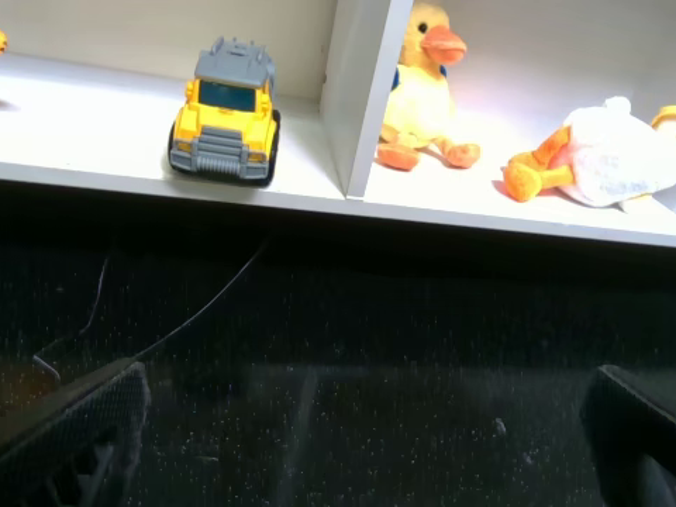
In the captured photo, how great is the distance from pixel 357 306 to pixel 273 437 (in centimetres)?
12.9

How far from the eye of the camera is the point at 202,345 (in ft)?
0.957

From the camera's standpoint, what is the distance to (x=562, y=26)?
0.404 m

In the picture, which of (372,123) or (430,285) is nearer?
(372,123)

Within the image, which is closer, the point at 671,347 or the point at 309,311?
the point at 309,311

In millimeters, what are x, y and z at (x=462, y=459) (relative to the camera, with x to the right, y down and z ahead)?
(72, 119, 263)

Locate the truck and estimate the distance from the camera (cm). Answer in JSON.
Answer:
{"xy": [226, 114], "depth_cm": 26.0}

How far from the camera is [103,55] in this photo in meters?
0.411

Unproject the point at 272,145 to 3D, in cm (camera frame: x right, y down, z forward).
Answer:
(-4.0, -6.6, 27.9)

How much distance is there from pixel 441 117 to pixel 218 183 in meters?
0.190

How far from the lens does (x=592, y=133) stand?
346 mm

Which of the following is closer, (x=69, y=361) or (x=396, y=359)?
(x=69, y=361)

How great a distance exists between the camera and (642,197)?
0.401 m

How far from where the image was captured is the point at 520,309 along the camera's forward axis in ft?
1.289

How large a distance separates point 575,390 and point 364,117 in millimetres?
244

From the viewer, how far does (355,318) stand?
34.1cm

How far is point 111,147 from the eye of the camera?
29.3 centimetres

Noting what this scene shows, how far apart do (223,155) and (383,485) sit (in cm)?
19.9
